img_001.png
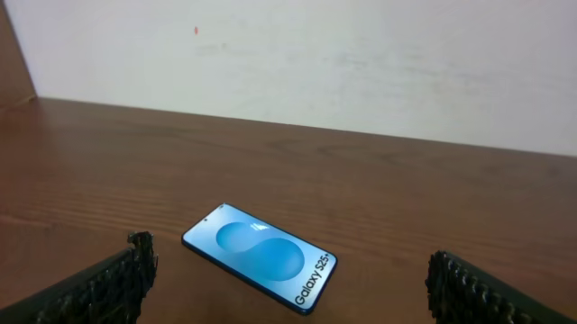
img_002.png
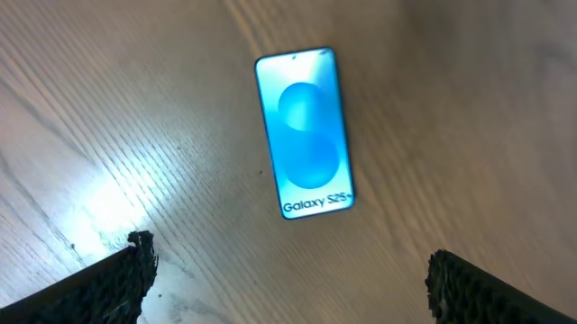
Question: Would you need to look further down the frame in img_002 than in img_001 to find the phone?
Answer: No

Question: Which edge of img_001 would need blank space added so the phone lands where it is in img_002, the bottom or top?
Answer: Bottom

